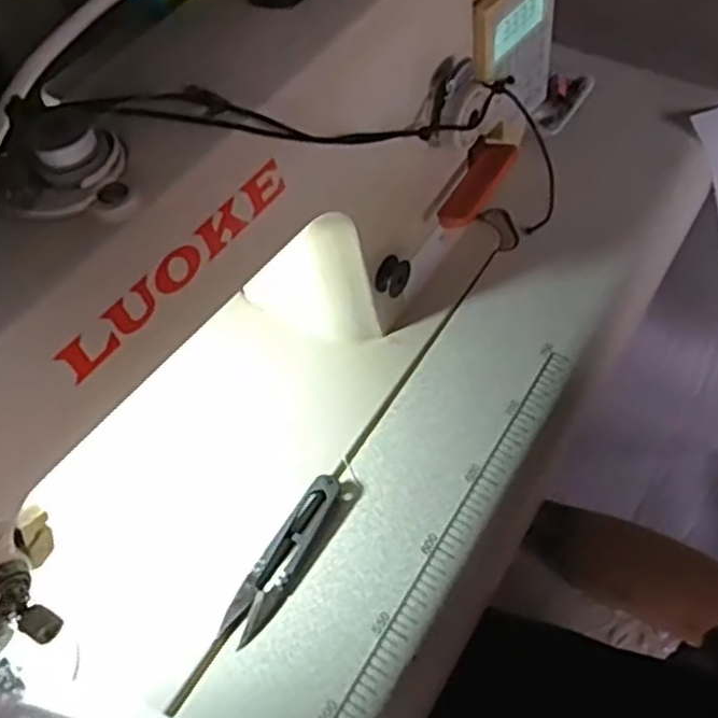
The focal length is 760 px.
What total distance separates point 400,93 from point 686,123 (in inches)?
11.95

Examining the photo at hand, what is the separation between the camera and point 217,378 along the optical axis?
0.523 metres

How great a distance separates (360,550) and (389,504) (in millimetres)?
32

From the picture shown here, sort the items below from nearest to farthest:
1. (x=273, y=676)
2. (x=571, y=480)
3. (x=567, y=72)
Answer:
1. (x=273, y=676)
2. (x=567, y=72)
3. (x=571, y=480)

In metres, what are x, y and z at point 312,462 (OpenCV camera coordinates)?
(-0.029, 0.066, 0.492)

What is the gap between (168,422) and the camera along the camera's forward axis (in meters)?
0.511

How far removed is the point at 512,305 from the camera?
52.1 cm

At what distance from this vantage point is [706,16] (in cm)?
106.1

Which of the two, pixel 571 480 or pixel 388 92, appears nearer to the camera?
pixel 388 92

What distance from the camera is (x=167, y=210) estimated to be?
31.1 cm

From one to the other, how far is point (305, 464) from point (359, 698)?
148 millimetres

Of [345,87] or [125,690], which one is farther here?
[125,690]

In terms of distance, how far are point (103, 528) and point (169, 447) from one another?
0.062 metres

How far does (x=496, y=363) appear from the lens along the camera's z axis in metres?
0.503

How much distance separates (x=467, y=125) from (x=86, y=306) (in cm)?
24.2

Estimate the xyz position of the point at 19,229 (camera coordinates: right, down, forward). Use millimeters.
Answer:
(-128, -49, 298)

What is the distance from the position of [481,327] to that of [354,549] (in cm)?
17.4

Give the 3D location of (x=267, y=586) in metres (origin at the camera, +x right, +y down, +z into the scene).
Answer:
(-0.050, 0.126, 0.430)

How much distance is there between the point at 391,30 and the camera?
0.380 metres

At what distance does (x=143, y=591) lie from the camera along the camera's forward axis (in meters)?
0.454

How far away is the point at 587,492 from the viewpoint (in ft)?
2.508

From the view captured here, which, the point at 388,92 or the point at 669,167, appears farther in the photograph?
the point at 669,167

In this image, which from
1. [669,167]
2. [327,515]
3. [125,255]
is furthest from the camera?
[669,167]
